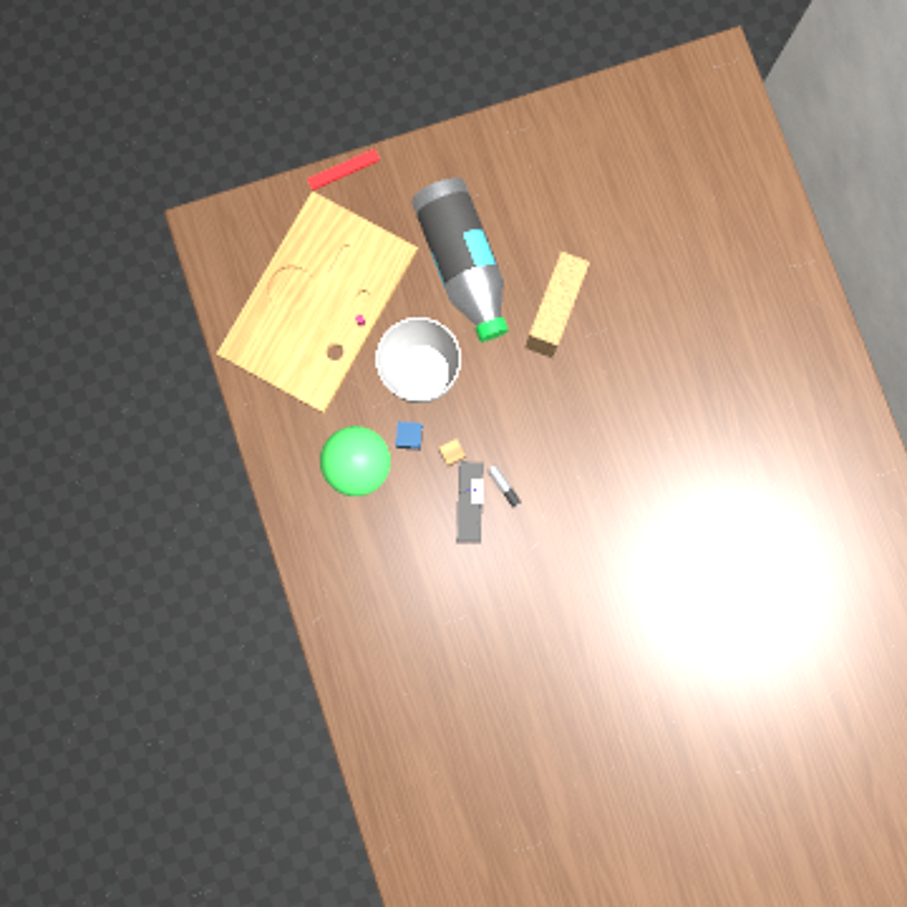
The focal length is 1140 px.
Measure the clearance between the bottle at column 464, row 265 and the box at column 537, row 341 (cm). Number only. 2.0
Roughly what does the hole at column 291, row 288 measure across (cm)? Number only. 4.5
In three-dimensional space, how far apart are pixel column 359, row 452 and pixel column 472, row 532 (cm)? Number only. 13.3
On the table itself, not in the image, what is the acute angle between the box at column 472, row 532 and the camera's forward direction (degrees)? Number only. 4
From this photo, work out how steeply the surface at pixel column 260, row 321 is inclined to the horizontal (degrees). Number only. 0
